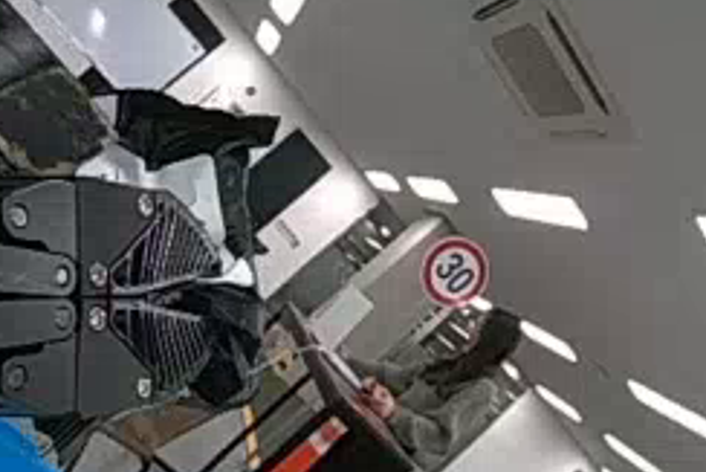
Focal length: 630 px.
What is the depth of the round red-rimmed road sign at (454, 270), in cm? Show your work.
Actual span: about 46.1 cm
Edges: (454, 236), (454, 305)
Span in the image = 305 - 236 = 69 px
Depth = focal length * actual span / span in the image = 630 * 46.1 / 69 = 420.9 cm
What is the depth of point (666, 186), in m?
3.135
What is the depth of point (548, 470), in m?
7.893
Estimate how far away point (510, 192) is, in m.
4.752
